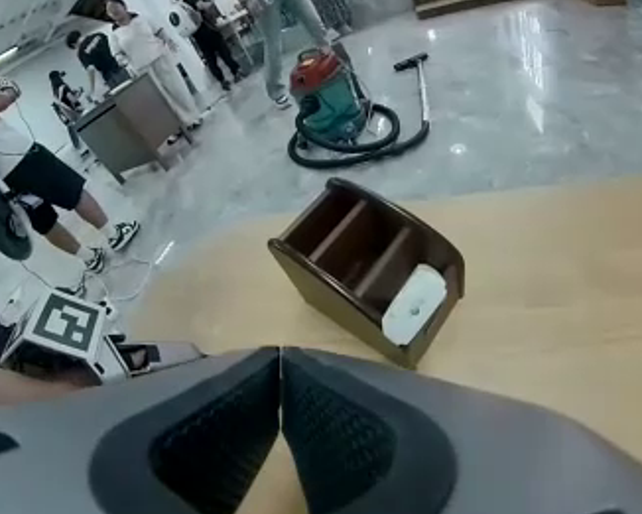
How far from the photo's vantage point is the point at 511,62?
4.413 ft

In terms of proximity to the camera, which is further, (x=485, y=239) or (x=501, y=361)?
(x=485, y=239)

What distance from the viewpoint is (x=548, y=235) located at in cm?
30.8

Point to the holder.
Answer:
[363, 262]

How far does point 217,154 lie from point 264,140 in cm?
41.5

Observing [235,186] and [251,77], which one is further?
[251,77]

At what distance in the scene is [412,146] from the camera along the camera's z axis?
1212mm

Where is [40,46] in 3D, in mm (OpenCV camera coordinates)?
(-4739, -3415, 2883)

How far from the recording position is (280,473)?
26.8 cm

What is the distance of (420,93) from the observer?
4.771ft

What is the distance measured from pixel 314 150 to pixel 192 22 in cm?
272.2

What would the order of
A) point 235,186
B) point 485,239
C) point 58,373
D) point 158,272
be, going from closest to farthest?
point 58,373 → point 485,239 → point 158,272 → point 235,186

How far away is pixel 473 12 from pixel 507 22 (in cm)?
55.1

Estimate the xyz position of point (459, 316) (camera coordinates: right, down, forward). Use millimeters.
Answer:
(142, 63, 302)

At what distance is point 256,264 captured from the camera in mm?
449

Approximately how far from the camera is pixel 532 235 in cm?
31.6

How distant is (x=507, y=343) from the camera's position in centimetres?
26.7

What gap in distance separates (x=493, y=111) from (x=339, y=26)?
8.845 ft
